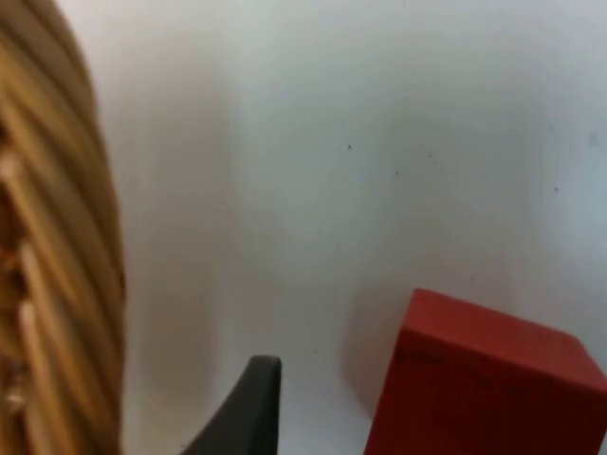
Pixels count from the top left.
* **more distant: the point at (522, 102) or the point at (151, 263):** the point at (151, 263)
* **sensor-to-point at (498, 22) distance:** 15 centimetres
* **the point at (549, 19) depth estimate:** 15 centimetres
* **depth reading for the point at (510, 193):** 16 centimetres
